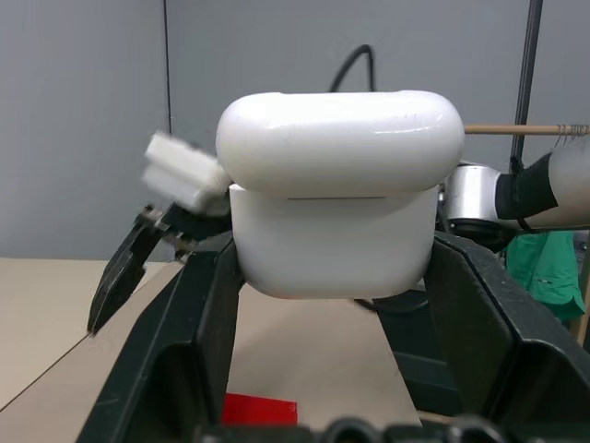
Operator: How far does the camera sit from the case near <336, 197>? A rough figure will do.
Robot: I'd estimate 8 cm.
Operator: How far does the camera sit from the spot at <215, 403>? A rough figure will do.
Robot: I'd estimate 7 cm.
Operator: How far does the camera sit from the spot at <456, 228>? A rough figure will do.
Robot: I'd estimate 34 cm.
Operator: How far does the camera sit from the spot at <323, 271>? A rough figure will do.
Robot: I'd estimate 9 cm.
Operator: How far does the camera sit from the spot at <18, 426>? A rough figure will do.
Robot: I'd estimate 32 cm.
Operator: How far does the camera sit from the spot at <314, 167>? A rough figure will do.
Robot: I'd estimate 7 cm.
